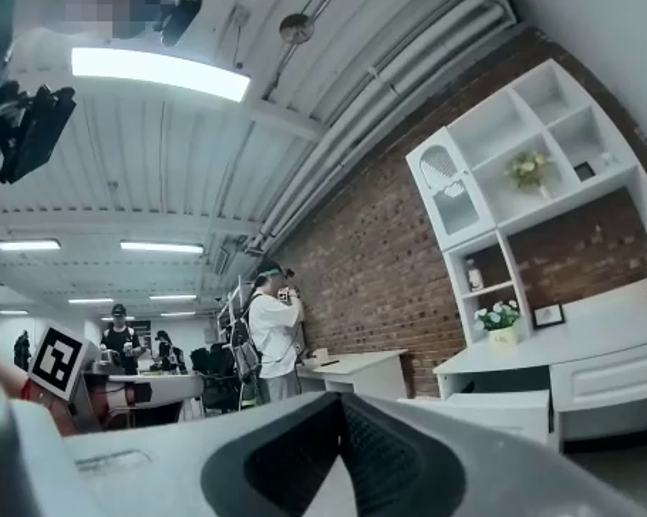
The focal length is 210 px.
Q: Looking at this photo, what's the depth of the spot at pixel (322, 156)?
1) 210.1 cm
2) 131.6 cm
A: 1) 210.1 cm
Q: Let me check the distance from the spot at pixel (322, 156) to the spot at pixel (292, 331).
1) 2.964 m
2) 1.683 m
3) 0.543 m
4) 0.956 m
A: 2) 1.683 m
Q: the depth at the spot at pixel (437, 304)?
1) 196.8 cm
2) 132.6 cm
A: 2) 132.6 cm
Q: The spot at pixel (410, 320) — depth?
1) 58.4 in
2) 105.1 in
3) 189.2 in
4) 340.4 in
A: 1) 58.4 in
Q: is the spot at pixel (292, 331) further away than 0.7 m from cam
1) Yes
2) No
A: 1) Yes
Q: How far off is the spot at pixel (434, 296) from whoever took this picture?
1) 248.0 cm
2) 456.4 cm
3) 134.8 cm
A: 3) 134.8 cm
